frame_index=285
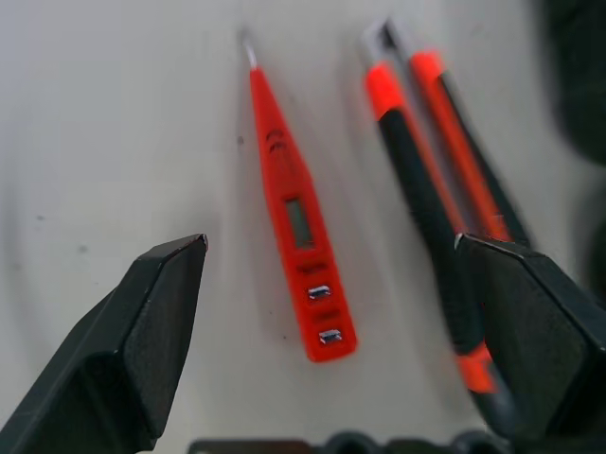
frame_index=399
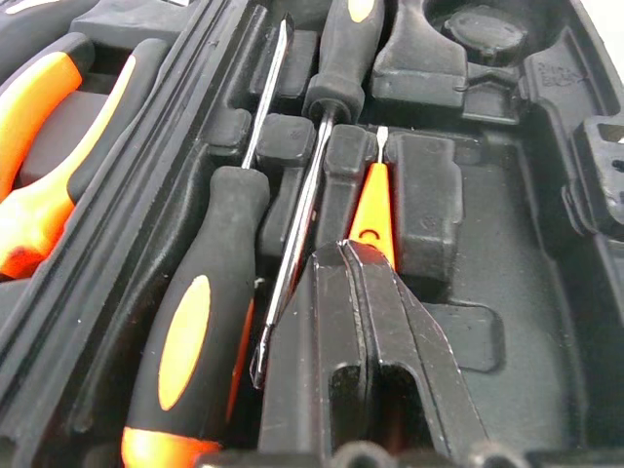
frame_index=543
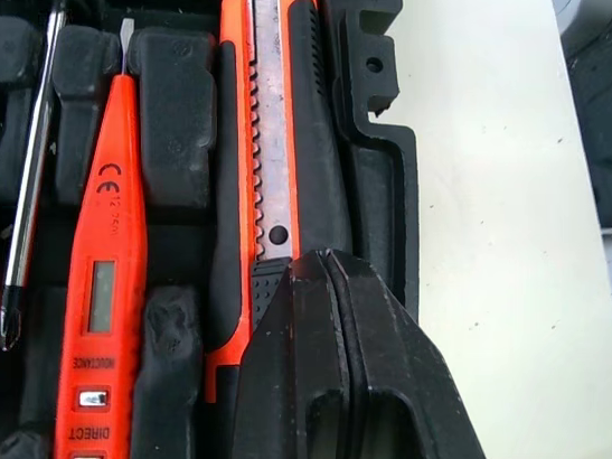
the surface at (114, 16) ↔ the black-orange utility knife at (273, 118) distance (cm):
6.1
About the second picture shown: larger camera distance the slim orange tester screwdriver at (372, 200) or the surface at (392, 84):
surface at (392, 84)
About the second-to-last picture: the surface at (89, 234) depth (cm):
9.5
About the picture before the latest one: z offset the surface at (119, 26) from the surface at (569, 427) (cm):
6.0
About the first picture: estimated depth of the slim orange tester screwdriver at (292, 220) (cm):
12.5
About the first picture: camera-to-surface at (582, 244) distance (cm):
13.4
